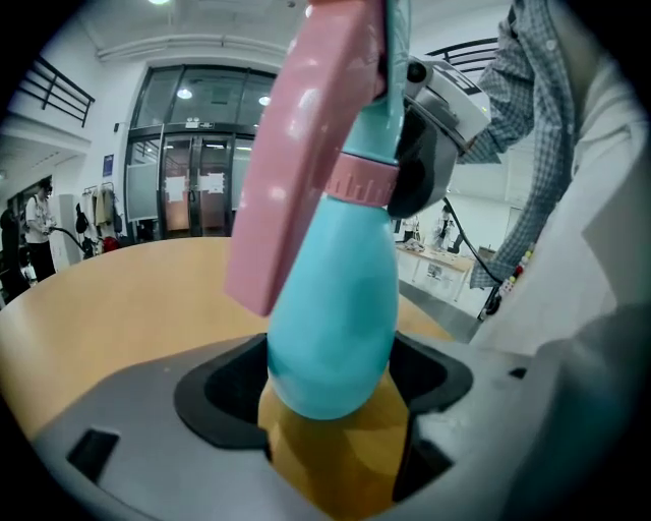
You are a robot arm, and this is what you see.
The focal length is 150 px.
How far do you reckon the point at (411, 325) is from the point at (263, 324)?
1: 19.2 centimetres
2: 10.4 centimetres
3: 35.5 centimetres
1
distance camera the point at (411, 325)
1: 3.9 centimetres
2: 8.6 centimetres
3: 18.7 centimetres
3
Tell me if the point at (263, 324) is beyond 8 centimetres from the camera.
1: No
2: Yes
2
